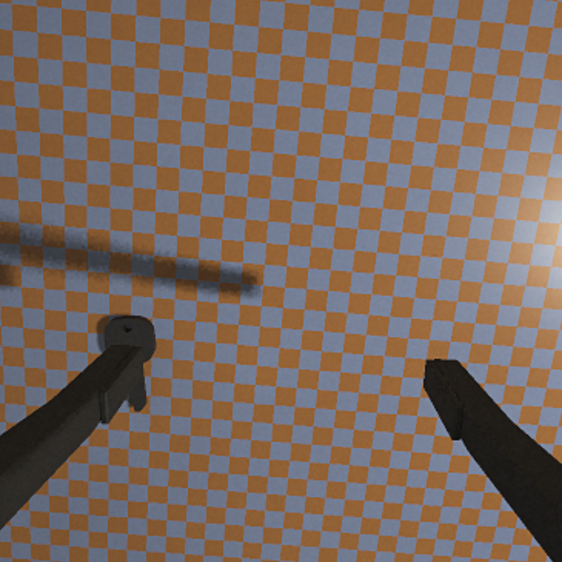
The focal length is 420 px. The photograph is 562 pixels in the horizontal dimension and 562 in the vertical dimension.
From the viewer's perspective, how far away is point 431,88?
159 millimetres

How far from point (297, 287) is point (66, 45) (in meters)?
0.14

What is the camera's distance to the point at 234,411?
206 mm

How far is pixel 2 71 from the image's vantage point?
160 mm

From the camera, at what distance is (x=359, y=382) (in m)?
0.20

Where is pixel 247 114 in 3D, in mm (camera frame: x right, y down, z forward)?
(-14, -68, 164)

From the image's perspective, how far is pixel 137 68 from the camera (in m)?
0.16

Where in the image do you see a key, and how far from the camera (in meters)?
(137, 337), 0.191 meters

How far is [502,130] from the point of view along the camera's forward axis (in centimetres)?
16.4

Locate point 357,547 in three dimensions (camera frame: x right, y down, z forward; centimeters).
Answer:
(3.9, 13.3, 22.9)

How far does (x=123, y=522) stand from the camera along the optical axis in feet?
0.74

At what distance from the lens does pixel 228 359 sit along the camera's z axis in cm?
19.8
